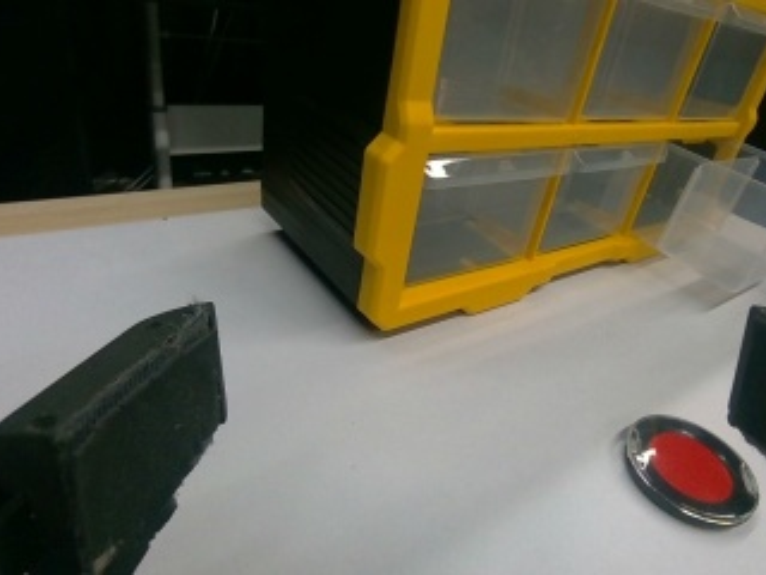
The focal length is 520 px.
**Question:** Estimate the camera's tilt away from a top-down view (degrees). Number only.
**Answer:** 57

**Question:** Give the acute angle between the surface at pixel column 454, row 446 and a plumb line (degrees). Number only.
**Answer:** 90

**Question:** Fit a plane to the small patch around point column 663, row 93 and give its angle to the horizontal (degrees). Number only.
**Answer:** 89

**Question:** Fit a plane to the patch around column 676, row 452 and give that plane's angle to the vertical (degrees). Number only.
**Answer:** 89

